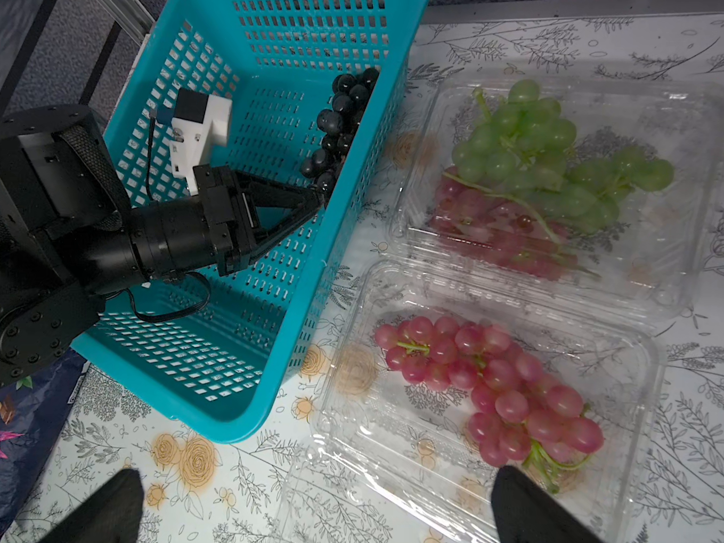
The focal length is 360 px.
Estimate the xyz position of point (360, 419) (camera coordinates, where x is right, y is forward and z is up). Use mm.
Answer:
(-2, 292, -113)

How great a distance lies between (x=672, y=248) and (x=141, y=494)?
334 mm

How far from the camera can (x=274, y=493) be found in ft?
0.958

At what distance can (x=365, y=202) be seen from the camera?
1.128ft

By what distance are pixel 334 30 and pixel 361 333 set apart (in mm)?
267

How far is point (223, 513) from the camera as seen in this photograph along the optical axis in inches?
11.72

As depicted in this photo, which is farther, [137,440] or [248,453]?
[137,440]

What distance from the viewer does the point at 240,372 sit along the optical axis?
0.285 meters

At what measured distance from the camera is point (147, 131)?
340mm

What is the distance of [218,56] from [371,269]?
0.946 feet

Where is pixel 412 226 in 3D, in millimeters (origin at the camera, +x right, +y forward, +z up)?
(42, 326, 36)

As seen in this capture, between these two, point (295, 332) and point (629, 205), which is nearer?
point (295, 332)

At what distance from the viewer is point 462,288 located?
0.302 m

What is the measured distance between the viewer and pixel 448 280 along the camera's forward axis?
0.306 metres

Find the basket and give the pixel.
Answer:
(240, 304)

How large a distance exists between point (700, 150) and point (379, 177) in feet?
0.741

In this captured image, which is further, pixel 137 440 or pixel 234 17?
pixel 234 17

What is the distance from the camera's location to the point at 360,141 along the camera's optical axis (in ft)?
0.774
